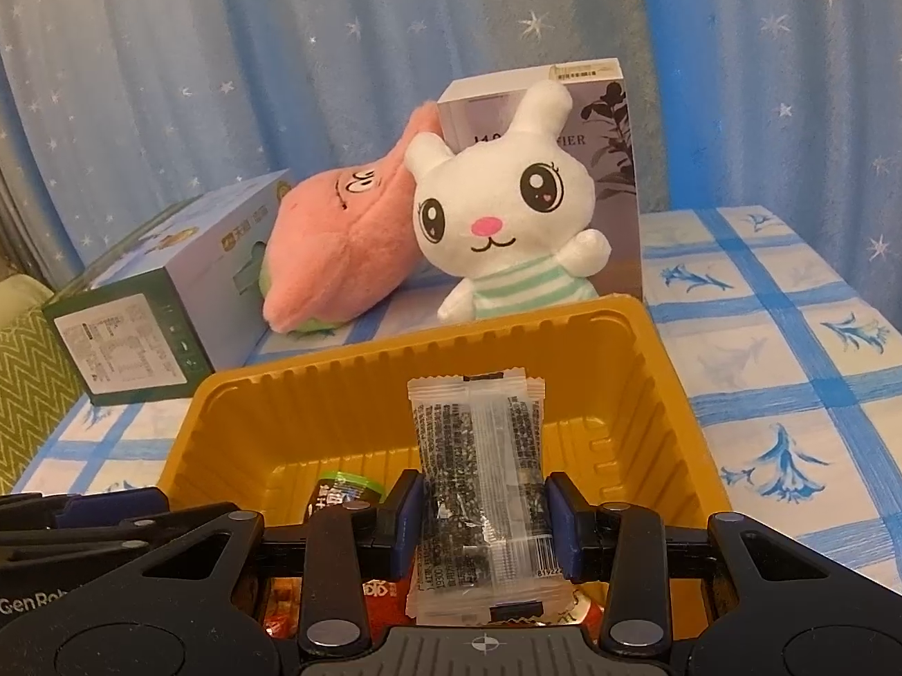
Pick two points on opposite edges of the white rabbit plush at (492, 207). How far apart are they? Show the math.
True size: about 11.9 cm
Opposite edges: (414, 228), (594, 182)
Size in the image = sqrt((594 - 414)^2 + (228 - 182)^2) = 186 px
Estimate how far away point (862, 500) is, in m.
0.217
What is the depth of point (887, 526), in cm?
20.0
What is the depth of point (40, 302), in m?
0.918
